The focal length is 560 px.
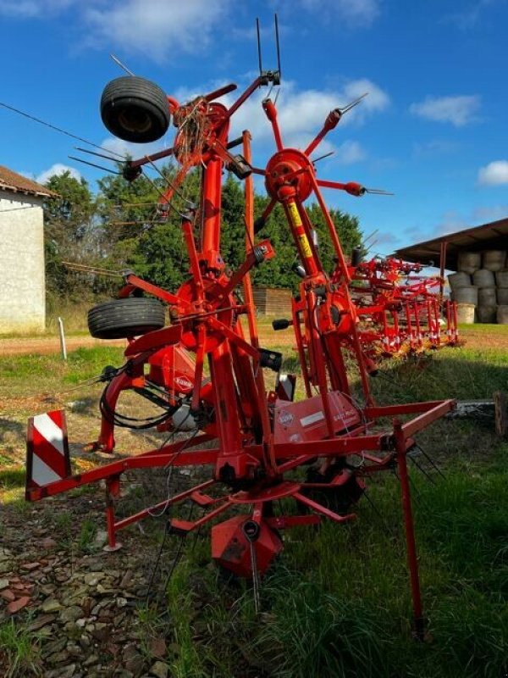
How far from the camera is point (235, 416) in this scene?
388 cm

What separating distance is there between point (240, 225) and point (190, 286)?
80.2 ft

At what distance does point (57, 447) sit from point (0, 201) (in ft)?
69.0

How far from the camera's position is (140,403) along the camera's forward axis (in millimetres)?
10180

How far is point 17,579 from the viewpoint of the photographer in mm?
3766

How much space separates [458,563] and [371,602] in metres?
0.82

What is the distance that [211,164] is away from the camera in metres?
4.52

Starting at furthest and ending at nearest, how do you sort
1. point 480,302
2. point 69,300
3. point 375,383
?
point 69,300 > point 480,302 > point 375,383

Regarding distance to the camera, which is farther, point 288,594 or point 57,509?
point 57,509

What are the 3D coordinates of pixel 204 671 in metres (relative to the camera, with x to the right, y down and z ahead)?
(-0.24, 1.61, 2.71)

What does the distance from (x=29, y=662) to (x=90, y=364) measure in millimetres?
11229

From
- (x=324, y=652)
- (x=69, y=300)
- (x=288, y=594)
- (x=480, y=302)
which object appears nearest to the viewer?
(x=324, y=652)

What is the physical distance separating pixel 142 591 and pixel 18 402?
285 inches

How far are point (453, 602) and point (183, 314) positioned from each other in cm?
231

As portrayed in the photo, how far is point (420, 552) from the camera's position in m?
3.65

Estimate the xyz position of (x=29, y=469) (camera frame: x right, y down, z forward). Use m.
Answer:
(-1.71, 0.99, 4.26)

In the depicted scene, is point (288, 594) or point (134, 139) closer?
point (288, 594)

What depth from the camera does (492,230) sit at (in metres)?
19.7

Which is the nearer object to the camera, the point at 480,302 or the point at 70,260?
the point at 480,302

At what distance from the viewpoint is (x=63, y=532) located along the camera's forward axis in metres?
4.57

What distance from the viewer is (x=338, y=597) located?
310 centimetres

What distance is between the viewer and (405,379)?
9688 millimetres

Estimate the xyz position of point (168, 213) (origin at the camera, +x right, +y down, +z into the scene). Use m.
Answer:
(-0.67, -0.98, 4.41)
